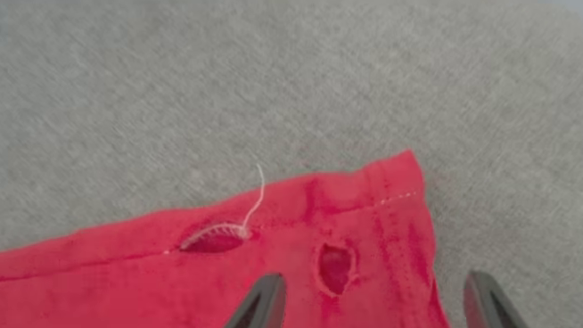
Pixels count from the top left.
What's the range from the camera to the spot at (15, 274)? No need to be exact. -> About 174 mm
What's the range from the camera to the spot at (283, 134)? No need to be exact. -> About 178 mm
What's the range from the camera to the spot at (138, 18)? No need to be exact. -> About 206 mm
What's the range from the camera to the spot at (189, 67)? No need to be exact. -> About 194 mm
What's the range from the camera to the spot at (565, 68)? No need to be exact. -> About 178 mm
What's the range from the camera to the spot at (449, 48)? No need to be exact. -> About 187 mm
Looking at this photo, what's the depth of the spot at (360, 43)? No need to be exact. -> About 191 mm
